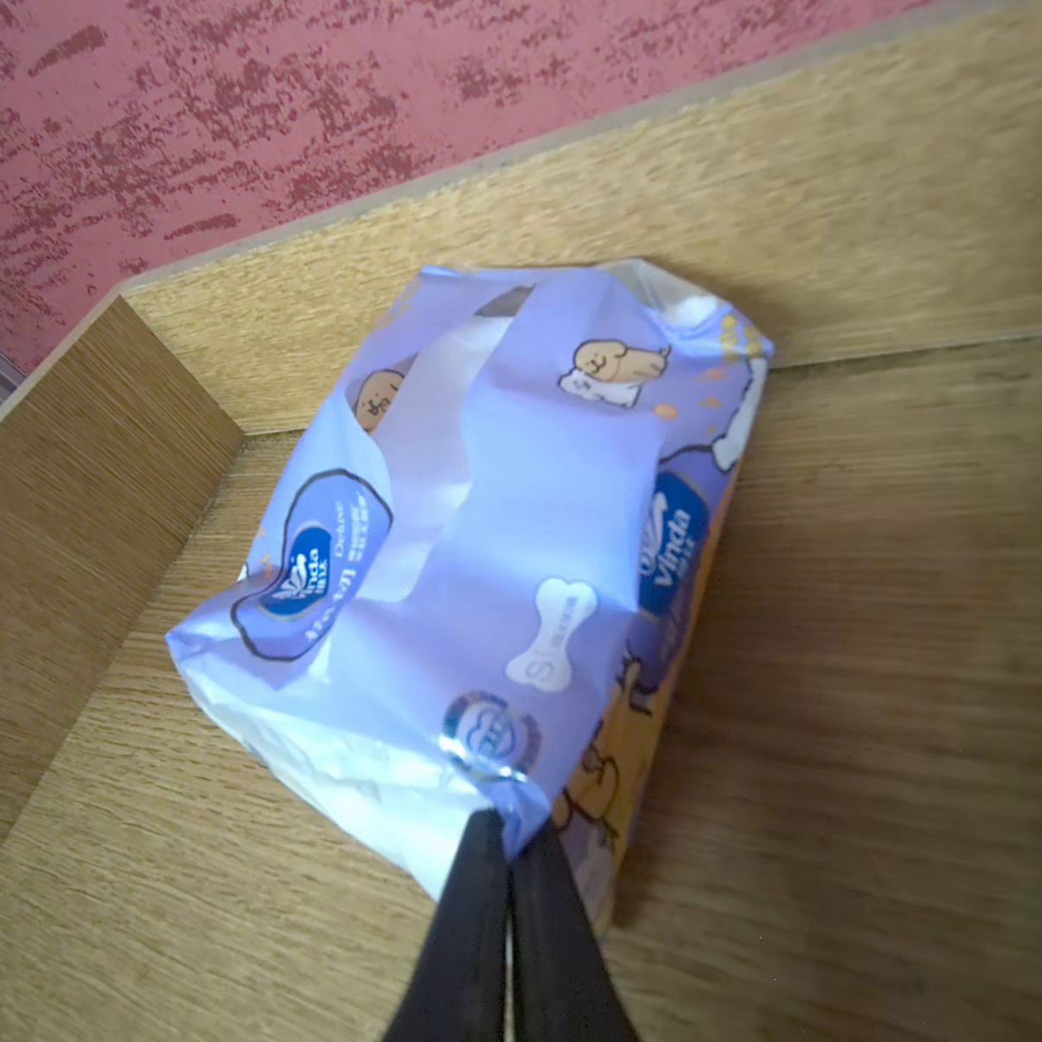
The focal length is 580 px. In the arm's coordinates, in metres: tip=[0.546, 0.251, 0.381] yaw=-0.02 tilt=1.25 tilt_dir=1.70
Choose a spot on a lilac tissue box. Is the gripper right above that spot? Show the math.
Lilac tissue box: at (492, 557)
Spot straight below the gripper: (505, 843)
Offset right in the image ≈ 0.004 m
Offset up in the image ≈ 0.041 m
Image right, in the arm's axes = (cos(yaw), sin(yaw)) = (cos(-0.02), sin(-0.02)) = (1.000, -0.020)
Image up, in the arm's axes = (-sin(yaw), cos(yaw)) = (0.020, 1.000)
Move = offset right · image right + offset up · image up = 0.004 · (1.000, -0.020) + 0.041 · (0.020, 1.000) = (0.005, 0.041) m
Goal = tip + move = (0.546, 0.251) + (0.005, 0.041) = (0.551, 0.292) m
Distance to move = √(0.005² + 0.041²) = 0.041 m
Lined up (within 0.02 m)? 0.041 ≥ 0.02, so no
